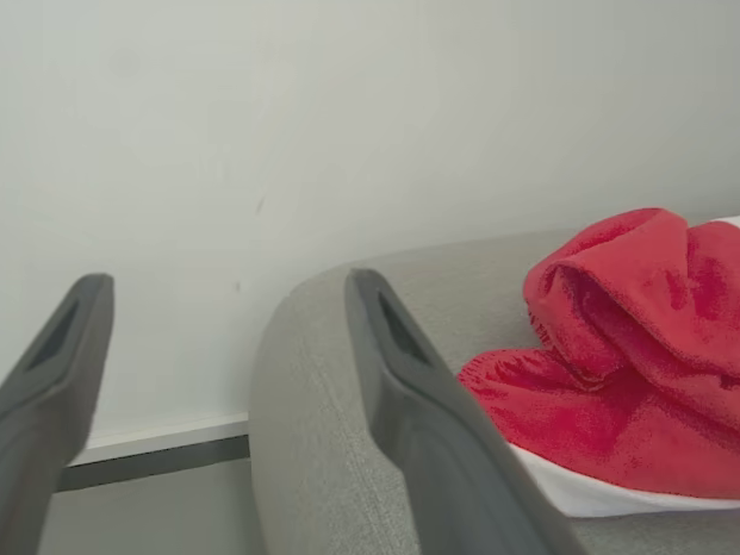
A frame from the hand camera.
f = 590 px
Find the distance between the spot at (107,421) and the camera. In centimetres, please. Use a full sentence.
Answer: The spot at (107,421) appears at a camera distance of 65.3 centimetres.
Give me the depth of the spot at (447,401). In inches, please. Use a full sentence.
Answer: The distance from the camera to the spot at (447,401) is 3.4 inches.
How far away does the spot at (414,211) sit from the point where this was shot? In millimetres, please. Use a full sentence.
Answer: The camera sees the spot at (414,211) at a depth of 657 millimetres.
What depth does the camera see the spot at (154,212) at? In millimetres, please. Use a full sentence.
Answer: The spot at (154,212) is at a depth of 558 millimetres.
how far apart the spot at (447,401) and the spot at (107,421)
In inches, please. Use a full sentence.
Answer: Taking depth into account, the spot at (447,401) and the spot at (107,421) are 26.4 inches apart.
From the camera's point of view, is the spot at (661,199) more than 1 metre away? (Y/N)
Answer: N.
